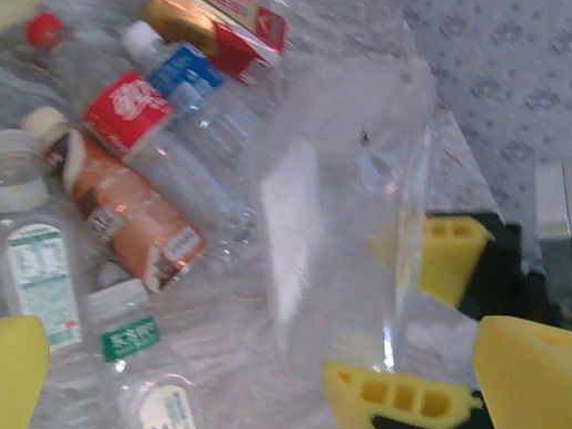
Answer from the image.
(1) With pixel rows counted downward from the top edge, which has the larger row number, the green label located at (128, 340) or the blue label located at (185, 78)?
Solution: The green label
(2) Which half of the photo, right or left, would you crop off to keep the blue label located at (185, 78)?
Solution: Right
